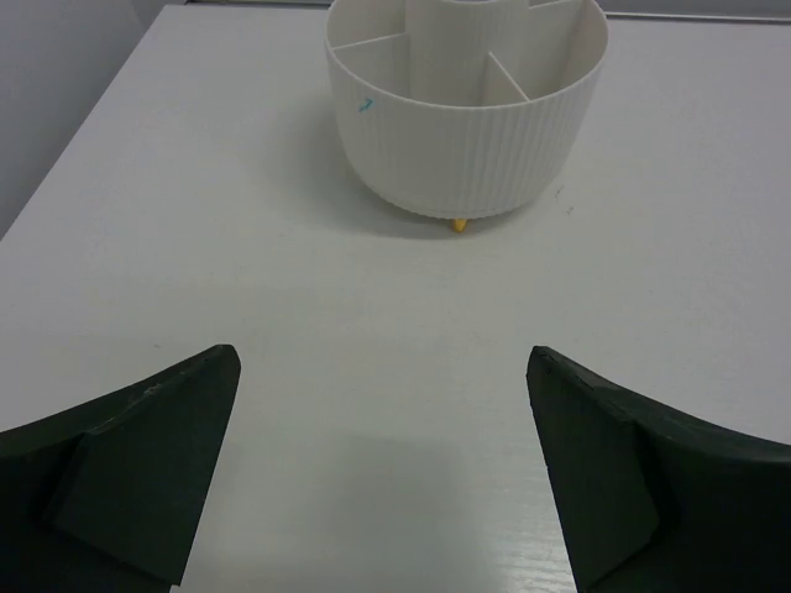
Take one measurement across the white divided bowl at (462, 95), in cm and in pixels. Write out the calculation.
Physical size: about 13.0 cm
Edge pixels: (335, 109), (585, 109)
Apparent size = 585 - 335 = 250 px
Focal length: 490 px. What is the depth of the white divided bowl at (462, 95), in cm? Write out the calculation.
Distance = focal length * physical size / apparent size = 490 * 13.0 / 250 = 25.5 cm
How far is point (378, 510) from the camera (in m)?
0.21
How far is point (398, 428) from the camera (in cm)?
23.0
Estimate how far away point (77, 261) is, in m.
0.30
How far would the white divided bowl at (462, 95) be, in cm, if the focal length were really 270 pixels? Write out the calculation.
Distance = focal length * physical size / apparent size = 270 * 13.0 / 250 = 14.0 cm
